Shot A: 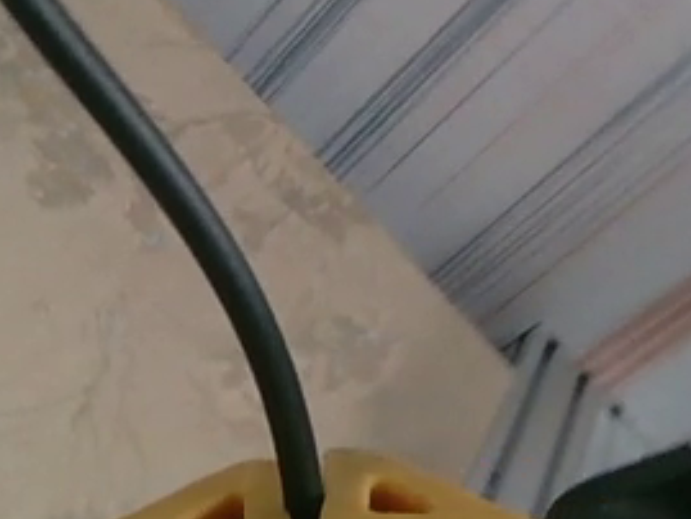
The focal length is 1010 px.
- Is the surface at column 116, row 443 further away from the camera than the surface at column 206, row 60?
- nope
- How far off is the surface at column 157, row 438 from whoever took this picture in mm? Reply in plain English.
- The surface at column 157, row 438 lies at roughly 408 mm from the camera.
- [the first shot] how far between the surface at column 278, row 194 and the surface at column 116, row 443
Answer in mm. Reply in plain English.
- The Euclidean distance from the surface at column 278, row 194 to the surface at column 116, row 443 measures 220 mm.
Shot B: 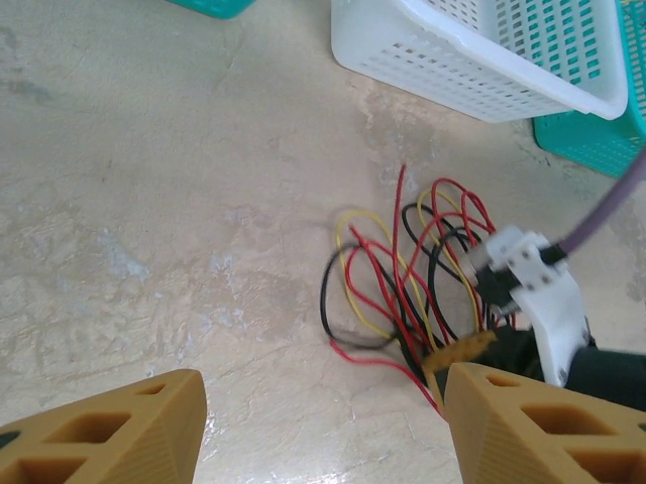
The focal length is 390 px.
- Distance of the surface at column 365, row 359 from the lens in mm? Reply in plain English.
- In camera coordinates, the surface at column 365, row 359 has a depth of 275 mm.
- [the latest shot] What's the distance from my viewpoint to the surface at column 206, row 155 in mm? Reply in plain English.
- From the lens, the surface at column 206, row 155 is about 245 mm away.
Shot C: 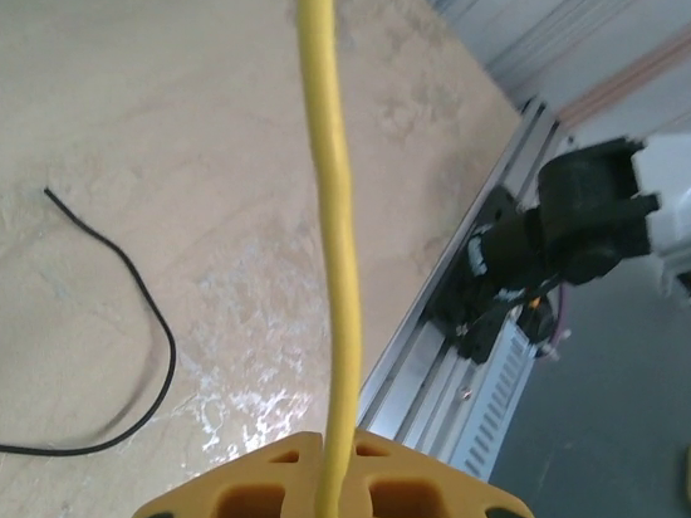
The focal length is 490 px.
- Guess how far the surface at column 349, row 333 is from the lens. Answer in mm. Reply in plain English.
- The distance from the camera to the surface at column 349, row 333 is 55 mm.
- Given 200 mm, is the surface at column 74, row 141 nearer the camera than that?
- nope
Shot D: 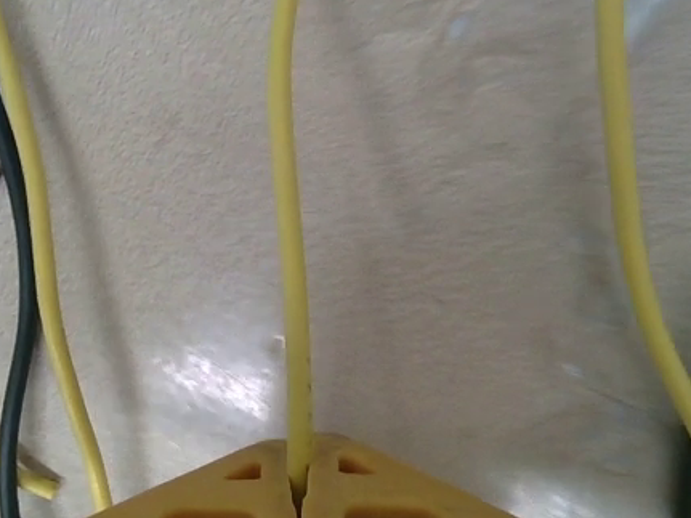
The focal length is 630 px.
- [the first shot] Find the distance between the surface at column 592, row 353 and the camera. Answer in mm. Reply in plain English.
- Along the camera's viewing axis, the surface at column 592, row 353 is 692 mm out.
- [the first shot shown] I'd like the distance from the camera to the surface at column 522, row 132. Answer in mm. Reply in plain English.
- The depth at the surface at column 522, row 132 is 653 mm.
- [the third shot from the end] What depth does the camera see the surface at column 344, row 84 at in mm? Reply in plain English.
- The photo places the surface at column 344, row 84 at a depth of 311 mm.
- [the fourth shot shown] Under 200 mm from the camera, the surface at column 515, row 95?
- yep
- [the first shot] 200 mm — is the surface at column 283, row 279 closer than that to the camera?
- nope
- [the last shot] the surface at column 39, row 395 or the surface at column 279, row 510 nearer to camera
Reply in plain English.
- Of the surface at column 39, row 395 and the surface at column 279, row 510, the lower depth value goes to the surface at column 279, row 510.
